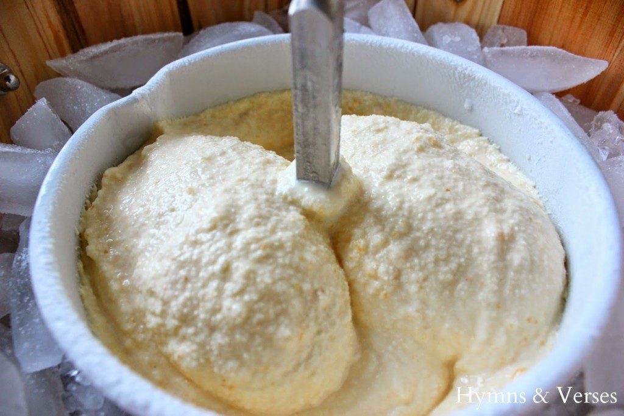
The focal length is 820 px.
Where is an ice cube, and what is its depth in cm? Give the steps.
Pixel: (28, 315)
Endpoints: (20, 225), (37, 370)
Size in the image = √((37 − 20)² + (370 − 225)²) = 146 px
True size ≈ 5.0 cm
Distance from the camera = focal length × true size / size in the image = 820 × 5.0 / 146 = 28.1 cm
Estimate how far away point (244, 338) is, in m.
0.247
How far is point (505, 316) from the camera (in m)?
0.258
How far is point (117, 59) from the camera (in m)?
0.365
